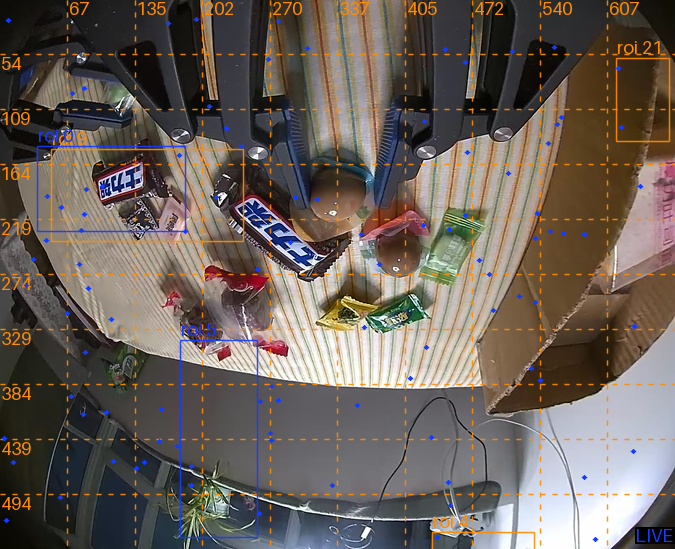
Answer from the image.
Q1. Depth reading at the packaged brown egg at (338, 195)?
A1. In this image, the depth of the packaged brown egg at (338, 195) is roughly 115 mm.

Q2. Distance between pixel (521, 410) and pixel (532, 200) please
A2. The real-world distance between pixel (521, 410) and pixel (532, 200) is approximately 167 mm.

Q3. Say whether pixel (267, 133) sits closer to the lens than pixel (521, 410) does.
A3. yep

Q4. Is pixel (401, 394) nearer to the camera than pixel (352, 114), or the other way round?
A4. In the depth comparison of pixel (352, 114) and pixel (401, 394), the closer one is pixel (352, 114).

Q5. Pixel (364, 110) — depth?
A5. The z-distance from the camera to pixel (364, 110) is 99 mm.

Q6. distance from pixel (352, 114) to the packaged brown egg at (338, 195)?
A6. In the real scene, pixel (352, 114) and the packaged brown egg at (338, 195) are separated by 39 mm, point to point.

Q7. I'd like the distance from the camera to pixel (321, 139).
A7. The image puts pixel (321, 139) at a depth of 111 mm.

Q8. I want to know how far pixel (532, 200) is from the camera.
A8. Seen from the camera, pixel (532, 200) lies at a depth of 111 mm.

